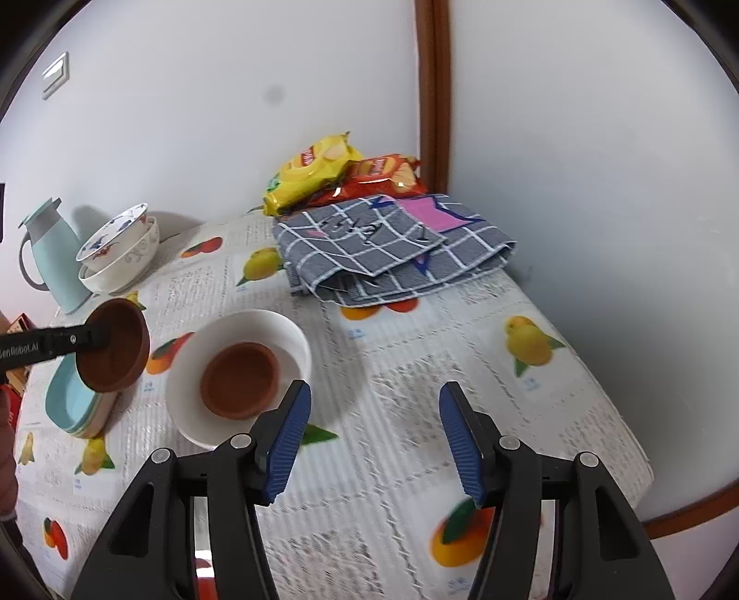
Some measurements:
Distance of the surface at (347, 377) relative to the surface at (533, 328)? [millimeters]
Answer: 192 millimeters
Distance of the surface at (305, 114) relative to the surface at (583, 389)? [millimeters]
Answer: 621 millimeters
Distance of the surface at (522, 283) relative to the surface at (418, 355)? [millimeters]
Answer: 325 millimeters
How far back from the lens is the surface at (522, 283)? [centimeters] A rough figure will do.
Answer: 47 centimeters
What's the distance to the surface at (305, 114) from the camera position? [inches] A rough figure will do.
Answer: 18 inches
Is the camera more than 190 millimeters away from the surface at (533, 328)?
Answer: Yes
